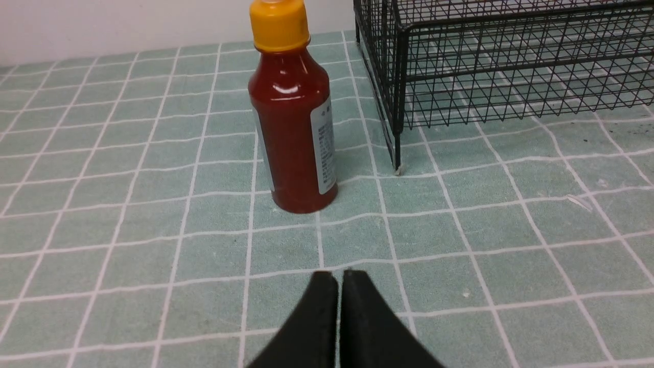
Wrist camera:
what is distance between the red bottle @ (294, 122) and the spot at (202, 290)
About 11.7cm.
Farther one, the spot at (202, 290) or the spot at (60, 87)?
The spot at (60, 87).
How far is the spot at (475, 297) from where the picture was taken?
About 27.2cm.
